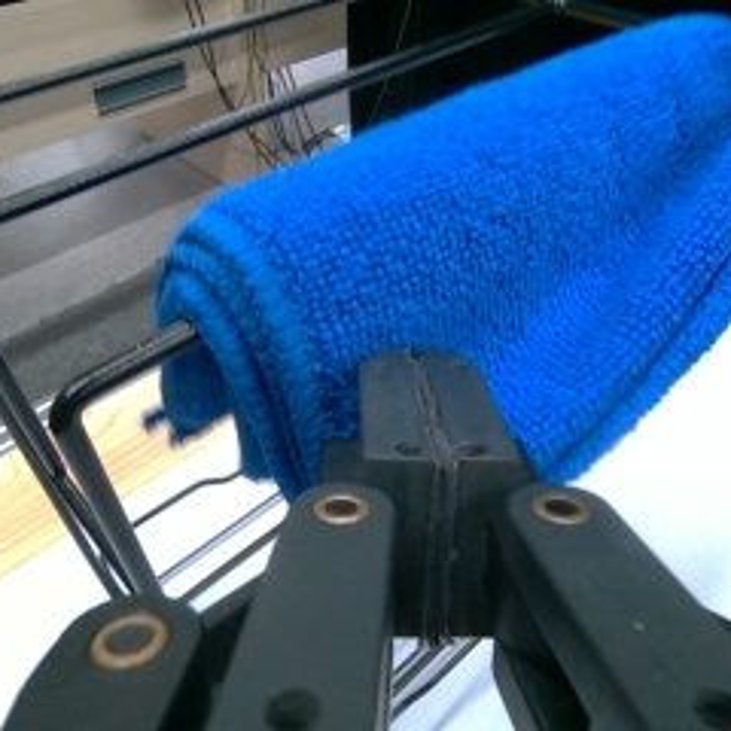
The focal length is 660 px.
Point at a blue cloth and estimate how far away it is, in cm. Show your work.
Location: (546, 229)
Opposite edges: (468, 94), (612, 443)
Size in the image = √((612 − 468)² + (443 − 94)²) = 378 px
Actual size ≈ 8.3 cm
Depth = focal length × actual size / size in the image = 660 × 8.3 / 378 = 14.5 cm
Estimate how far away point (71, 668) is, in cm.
5.4
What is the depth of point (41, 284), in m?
1.500
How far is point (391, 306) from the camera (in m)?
0.122
